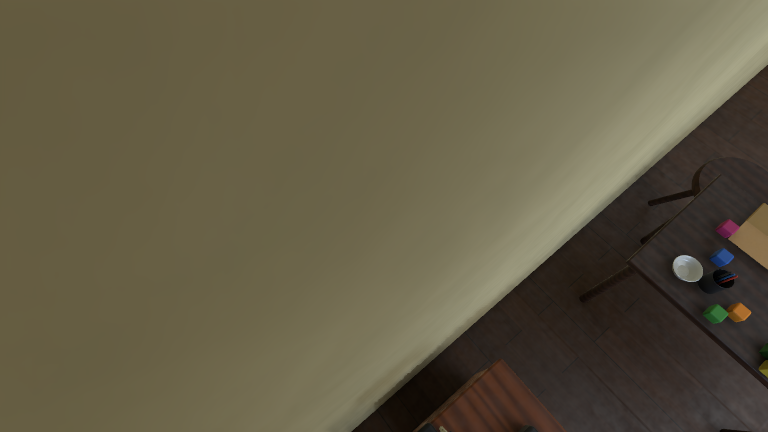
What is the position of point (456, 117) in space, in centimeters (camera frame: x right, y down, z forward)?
(4.1, -5.6, 23.3)

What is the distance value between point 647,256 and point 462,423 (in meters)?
1.059

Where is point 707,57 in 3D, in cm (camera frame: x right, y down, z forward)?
(55.9, -27.4, 71.3)

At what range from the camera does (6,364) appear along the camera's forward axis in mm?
142

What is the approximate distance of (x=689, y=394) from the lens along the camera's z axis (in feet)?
7.150

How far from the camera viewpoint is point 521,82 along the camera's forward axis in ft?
0.844

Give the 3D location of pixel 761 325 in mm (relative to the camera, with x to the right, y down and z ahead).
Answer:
(1489, 432, 1627)

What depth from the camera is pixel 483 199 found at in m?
0.410

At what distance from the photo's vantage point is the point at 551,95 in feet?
1.029

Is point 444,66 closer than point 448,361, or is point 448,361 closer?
point 444,66

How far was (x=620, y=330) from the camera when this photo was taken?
233.2cm

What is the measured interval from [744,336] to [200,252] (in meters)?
2.124

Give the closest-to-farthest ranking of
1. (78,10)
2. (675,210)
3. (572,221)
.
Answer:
(78,10) < (572,221) < (675,210)

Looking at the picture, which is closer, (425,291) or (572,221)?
(425,291)

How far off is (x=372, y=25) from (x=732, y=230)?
217.3 cm

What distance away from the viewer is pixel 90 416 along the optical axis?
208 mm

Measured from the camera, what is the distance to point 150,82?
0.338ft

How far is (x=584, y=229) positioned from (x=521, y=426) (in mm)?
1495

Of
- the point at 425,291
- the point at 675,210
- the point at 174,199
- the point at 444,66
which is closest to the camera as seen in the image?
the point at 174,199

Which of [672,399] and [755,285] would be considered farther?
[672,399]

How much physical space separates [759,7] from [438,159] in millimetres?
789

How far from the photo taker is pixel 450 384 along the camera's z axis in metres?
2.280

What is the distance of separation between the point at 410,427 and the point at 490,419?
0.835 m
